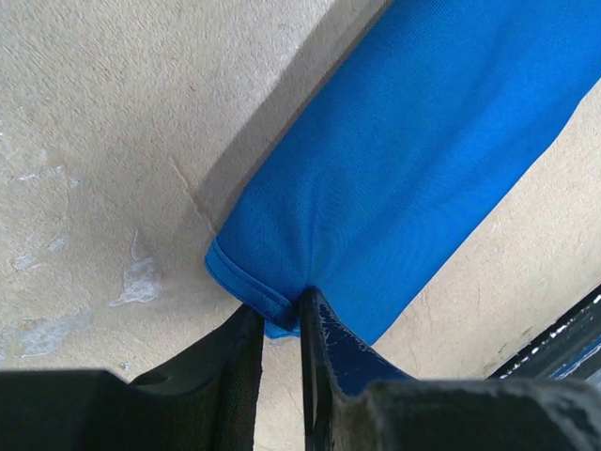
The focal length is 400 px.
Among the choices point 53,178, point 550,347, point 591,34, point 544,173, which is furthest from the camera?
point 550,347

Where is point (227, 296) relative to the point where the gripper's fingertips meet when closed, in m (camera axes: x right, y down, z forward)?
(-0.023, 0.001, 0.006)

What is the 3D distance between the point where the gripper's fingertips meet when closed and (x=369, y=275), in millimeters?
31

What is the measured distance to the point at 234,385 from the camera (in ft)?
0.260

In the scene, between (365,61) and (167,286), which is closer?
(365,61)

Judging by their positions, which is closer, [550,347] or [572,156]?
[572,156]

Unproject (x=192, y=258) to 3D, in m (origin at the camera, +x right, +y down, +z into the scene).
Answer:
(-0.037, 0.011, 0.140)

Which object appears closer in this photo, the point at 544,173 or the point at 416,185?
the point at 416,185

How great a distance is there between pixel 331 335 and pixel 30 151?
9.0 centimetres

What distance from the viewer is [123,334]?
0.145 metres

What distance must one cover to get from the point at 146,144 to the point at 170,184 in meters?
0.014

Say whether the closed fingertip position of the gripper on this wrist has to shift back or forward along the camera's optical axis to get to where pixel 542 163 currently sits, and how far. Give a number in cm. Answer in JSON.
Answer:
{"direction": "forward", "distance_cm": 3.6}

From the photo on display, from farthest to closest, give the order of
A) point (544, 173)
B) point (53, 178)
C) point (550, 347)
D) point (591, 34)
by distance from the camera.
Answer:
1. point (550, 347)
2. point (544, 173)
3. point (591, 34)
4. point (53, 178)

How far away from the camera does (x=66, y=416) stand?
3.2cm

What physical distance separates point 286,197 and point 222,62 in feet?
0.136

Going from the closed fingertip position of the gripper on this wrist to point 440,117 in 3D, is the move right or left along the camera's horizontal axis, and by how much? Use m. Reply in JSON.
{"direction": "right", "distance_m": 0.047}

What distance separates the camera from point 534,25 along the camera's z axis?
0.124 meters

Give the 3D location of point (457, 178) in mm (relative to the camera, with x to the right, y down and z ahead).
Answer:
(54, -16, 137)

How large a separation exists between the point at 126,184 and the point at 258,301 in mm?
53

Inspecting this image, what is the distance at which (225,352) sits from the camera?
0.089m

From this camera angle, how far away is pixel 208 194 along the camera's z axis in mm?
130

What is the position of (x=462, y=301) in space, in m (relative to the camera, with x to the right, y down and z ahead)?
(0.089, 0.042, 0.220)

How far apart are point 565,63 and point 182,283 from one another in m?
0.150

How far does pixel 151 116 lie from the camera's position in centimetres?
11.1

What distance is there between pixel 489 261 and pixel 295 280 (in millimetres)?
126

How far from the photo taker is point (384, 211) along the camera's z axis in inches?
5.22

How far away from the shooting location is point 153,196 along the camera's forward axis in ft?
0.404
